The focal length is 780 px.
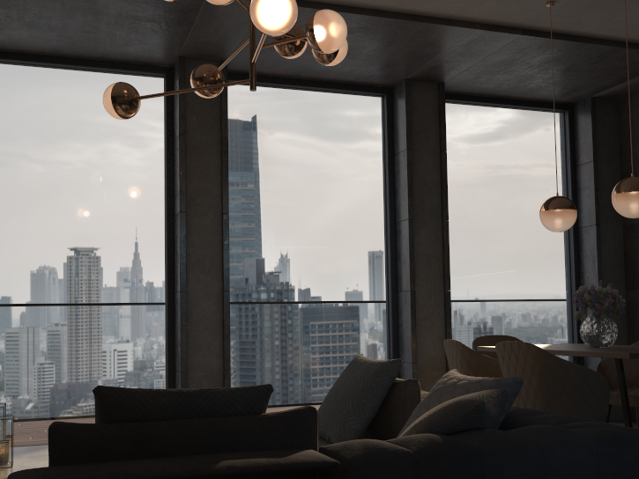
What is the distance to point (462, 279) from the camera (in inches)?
275

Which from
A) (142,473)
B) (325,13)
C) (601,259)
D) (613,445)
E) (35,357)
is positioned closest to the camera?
(142,473)

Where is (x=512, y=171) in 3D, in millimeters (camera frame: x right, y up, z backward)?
(1801, 635, -7276)

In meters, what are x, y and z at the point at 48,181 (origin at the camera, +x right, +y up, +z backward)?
(-2.03, 0.43, -5.90)

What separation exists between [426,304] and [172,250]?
2147 mm

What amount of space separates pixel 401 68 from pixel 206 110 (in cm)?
162

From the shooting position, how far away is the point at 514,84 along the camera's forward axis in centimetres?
687

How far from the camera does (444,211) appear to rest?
666 centimetres

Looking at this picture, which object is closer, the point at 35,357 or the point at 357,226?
the point at 35,357

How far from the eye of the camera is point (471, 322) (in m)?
6.97

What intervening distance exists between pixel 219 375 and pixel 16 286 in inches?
64.3

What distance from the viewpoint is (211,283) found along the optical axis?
5957mm

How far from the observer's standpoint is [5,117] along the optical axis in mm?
5852

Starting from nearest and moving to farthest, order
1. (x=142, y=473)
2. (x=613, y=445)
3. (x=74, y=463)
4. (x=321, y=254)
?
(x=142, y=473) → (x=74, y=463) → (x=613, y=445) → (x=321, y=254)

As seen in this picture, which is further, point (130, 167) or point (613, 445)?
point (130, 167)

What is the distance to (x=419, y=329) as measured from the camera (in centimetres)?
650

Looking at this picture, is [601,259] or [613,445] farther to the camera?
[601,259]

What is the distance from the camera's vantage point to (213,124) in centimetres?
610

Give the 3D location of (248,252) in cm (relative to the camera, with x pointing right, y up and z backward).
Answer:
(-57, -11, -636)

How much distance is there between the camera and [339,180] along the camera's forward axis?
6690 millimetres

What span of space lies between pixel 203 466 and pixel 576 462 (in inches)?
44.9

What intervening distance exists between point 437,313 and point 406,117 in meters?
1.68

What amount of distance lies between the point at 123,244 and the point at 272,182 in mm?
1314
